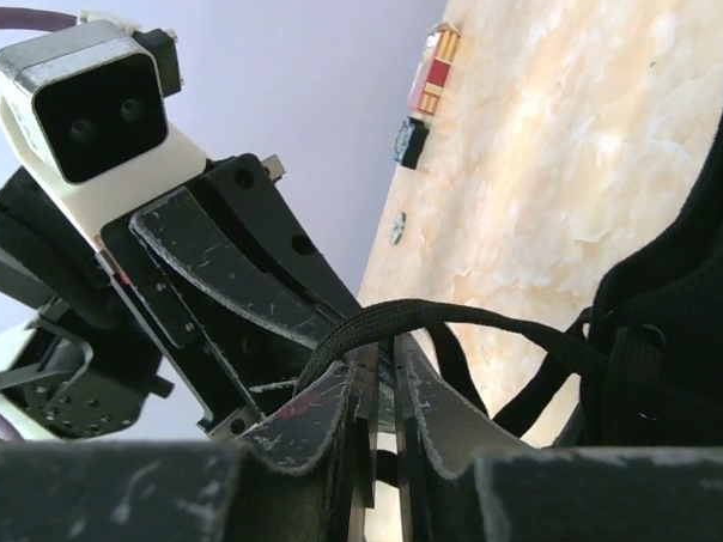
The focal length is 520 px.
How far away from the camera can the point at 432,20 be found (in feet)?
2.293

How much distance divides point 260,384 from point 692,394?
14.2cm

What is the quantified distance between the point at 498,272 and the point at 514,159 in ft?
0.273

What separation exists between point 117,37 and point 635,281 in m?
0.180

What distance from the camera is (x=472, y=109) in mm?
468

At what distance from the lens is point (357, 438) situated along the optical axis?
0.336ft

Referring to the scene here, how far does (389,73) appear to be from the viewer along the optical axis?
0.708 meters

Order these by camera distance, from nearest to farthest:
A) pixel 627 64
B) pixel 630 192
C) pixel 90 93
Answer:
pixel 90 93
pixel 630 192
pixel 627 64

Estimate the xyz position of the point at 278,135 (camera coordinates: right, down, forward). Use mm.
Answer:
(-111, -183, 709)

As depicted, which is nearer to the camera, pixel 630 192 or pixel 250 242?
pixel 250 242

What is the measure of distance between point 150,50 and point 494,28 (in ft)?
1.215

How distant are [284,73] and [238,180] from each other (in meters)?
0.544

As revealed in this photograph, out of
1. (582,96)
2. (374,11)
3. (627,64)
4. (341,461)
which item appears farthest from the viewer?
(374,11)

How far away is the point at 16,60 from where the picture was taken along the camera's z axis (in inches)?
6.43

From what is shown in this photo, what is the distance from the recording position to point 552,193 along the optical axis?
0.300m

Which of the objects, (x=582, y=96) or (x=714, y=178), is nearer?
(x=714, y=178)

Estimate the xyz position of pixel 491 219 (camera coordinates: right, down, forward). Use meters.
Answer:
(0.096, -0.038, 0.373)

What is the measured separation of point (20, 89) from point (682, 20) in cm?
26.5

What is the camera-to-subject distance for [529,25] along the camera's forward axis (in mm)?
390

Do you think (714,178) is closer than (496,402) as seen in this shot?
Yes

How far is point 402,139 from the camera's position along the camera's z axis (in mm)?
618

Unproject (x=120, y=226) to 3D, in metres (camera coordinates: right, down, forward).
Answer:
(-0.082, -0.015, 0.182)

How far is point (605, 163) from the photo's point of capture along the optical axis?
0.258 meters
